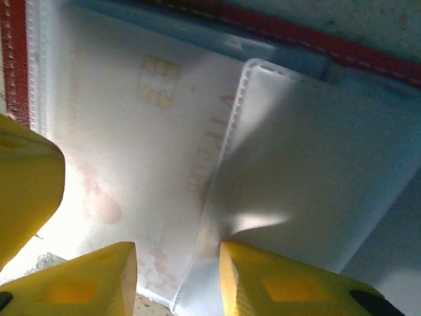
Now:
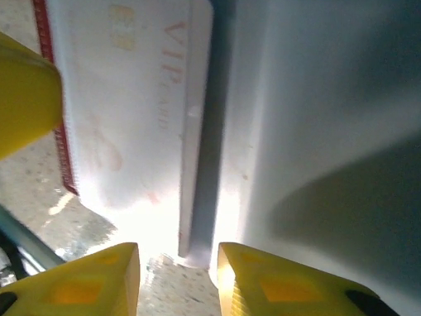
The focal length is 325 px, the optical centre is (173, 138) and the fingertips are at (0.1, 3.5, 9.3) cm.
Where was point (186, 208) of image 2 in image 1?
[199, 265]
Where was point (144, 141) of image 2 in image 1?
[162, 201]
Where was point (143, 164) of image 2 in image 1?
[152, 221]
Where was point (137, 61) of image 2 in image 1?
[172, 121]
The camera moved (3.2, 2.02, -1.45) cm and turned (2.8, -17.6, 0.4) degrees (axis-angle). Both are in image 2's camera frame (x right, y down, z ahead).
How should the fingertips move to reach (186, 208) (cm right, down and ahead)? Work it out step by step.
In image 1: (199, 265)
Lens distortion: small
With the camera's turn undone = (199, 265) rotated by (-2.8, 17.6, -0.4) degrees = (308, 294)
Shift in x = 308 − 186 = 122 px
Pixels from centre = 308 − 173 = 135 px
Depth = (focal length × move right − pixels from centre × move ahead) ÷ shift = (325 × 3.2 − 135 × (-1.45)) ÷ 122 = (1040 − (-195.75)) ÷ 122 = 1235.75 ÷ 122 = 10.1 cm
Right of the camera = (x − centre x) × depth ÷ focal length = (186 − 173) × 10.1 ÷ 325 = 0.4 cm
Down from the camera = (y − centre y) × depth ÷ focal length = (208 − 138) × 10.1 ÷ 325 = 2.2 cm
Offset = (right, down, depth) − fingertips = (0.4, 2.2, 10.1) − (0.1, 3.5, 9.3) = (0.3, -1.3, 0.8) cm
Would closing now pinch that exact spot? maybe
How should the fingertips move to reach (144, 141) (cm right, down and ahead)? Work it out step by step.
In image 1: (162, 201)
Lens distortion: small
With the camera's turn undone = (162, 201) rotated by (-2.8, 17.6, -0.4) degrees = (265, 220)
Shift in x = 265 − 144 = 121 px
Pixels from centre = 265 − 173 = 92 px
Depth = (focal length × move right − pixels from centre × move ahead) ÷ shift = (325 × 3.2 − 92 × (-1.45)) ÷ 121 = (1040 − (-133.4)) ÷ 121 = 1173.4 ÷ 121 = 9.7 cm
Right of the camera = (x − centre x) × depth ÷ focal length = (144 − 173) × 9.7 ÷ 325 = -0.9 cm
Down from the camera = (y − centre y) × depth ÷ focal length = (141 − 138) × 9.7 ÷ 325 = 0.1 cm
Offset = (right, down, depth) − fingertips = (-0.9, 0.1, 9.7) − (0.1, 3.5, 9.3) = (-1.0, -3.4, 0.4) cm
Would closing now pinch that exact spot? no
